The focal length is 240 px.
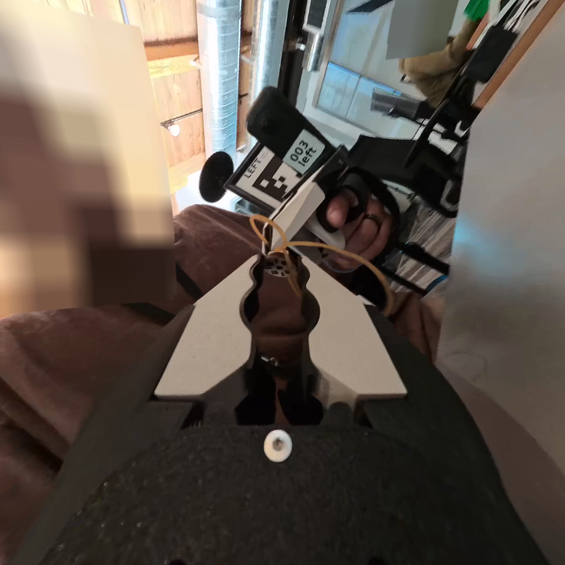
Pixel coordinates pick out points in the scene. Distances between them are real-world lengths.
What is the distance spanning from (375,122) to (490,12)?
4.52 m

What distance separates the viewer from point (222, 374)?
0.224ft

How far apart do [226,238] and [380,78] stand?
17.755 ft

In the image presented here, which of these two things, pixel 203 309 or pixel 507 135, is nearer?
pixel 203 309

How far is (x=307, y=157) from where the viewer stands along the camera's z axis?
25.7 centimetres

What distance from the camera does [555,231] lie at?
5.34 inches

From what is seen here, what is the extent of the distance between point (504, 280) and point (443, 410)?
141 mm

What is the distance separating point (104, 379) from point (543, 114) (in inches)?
20.56

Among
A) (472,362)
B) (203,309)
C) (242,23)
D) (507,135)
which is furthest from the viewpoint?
(242,23)

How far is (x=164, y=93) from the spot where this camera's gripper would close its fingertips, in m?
3.69

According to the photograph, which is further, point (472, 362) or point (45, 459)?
point (45, 459)

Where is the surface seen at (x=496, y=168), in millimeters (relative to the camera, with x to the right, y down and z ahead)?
(240, -128, 265)

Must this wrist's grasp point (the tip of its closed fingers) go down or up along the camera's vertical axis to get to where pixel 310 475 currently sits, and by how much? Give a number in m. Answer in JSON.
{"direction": "down", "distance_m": 0.052}

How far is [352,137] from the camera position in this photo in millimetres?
4850

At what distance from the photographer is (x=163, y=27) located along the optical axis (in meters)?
2.41

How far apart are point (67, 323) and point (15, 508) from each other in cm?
16.0

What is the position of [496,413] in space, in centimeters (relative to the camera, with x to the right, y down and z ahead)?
(9.7, 6.0, 10.8)

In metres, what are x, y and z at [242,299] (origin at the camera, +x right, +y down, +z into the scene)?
(-0.016, 0.007, 0.097)

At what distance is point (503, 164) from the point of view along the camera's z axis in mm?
255

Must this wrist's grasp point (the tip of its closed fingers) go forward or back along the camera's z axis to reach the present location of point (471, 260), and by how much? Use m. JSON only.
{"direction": "forward", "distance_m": 0.051}

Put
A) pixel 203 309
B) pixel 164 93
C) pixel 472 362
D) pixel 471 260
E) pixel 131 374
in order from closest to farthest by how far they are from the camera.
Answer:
pixel 131 374 < pixel 203 309 < pixel 472 362 < pixel 471 260 < pixel 164 93

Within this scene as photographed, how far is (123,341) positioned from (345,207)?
0.928ft

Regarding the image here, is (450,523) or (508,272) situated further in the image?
(508,272)

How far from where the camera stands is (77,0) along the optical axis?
1841 mm

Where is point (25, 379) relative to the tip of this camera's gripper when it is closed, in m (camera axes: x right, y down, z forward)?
(-0.253, 0.111, 0.082)

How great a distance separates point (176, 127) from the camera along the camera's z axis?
112.95 inches

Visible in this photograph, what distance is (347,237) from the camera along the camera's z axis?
0.760 ft
